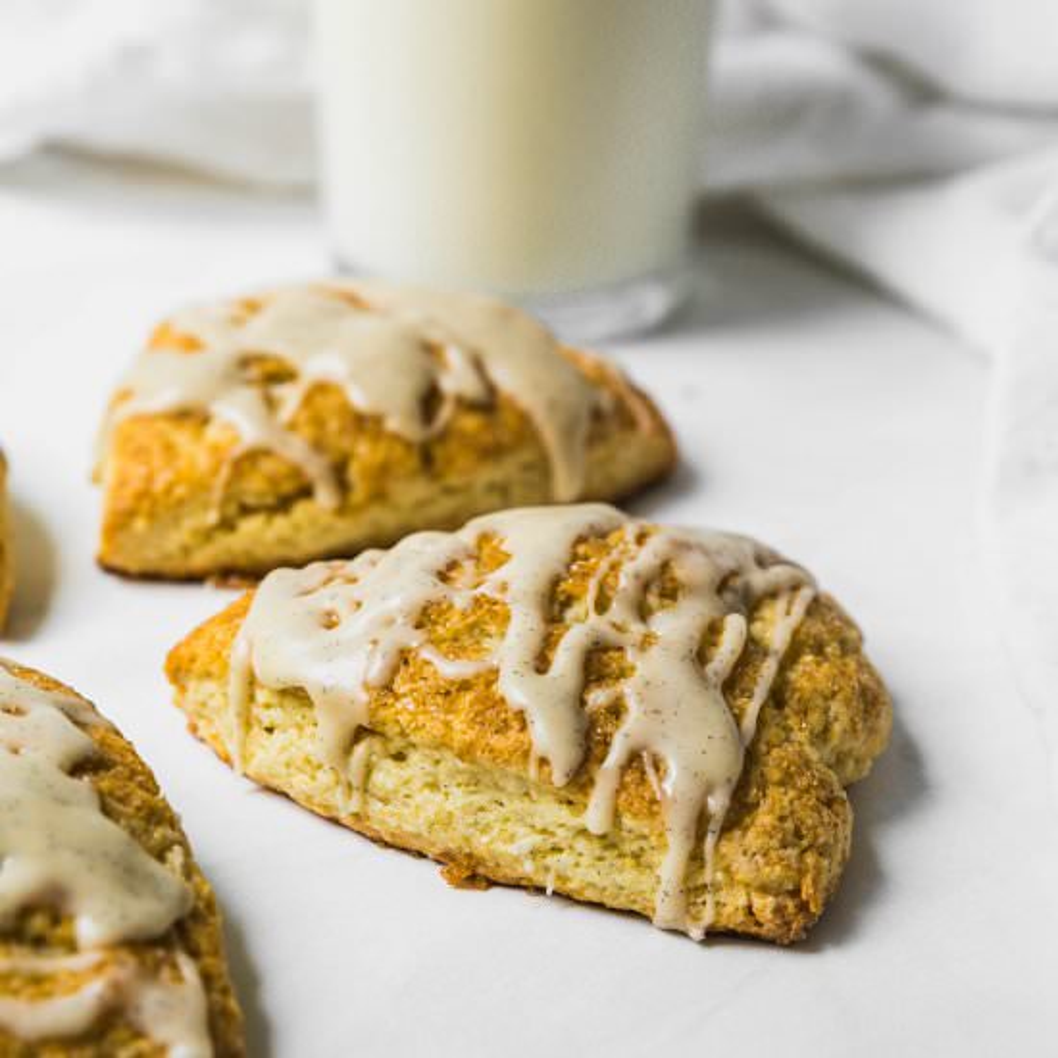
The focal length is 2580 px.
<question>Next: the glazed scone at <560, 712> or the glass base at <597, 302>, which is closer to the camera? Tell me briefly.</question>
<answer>The closer one is the glazed scone.</answer>
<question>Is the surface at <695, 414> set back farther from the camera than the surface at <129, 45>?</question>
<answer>No</answer>
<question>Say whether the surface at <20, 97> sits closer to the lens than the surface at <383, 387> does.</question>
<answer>No</answer>
